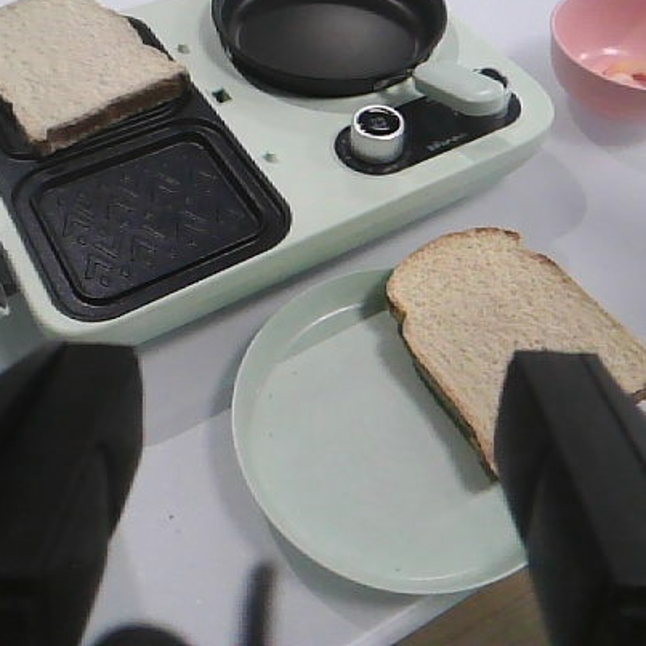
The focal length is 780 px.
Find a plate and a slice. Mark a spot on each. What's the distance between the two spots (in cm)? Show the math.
Plate: at (355, 462), depth ≈ 40.8 cm
Slice: at (476, 297), depth ≈ 44.7 cm
Offset in the image plane ≈ 10.8 cm
Depth offset = 44.7 − 40.8 = 3.9 cm
Distance = √(offset in the image plane² + depth offset²) = √(10.8² + 3.9²) = 11.5 cm
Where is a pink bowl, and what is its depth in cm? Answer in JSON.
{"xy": [640, 53], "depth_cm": 62.9}
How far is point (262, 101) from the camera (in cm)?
51.3
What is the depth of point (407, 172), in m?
0.474
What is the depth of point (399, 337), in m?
0.460
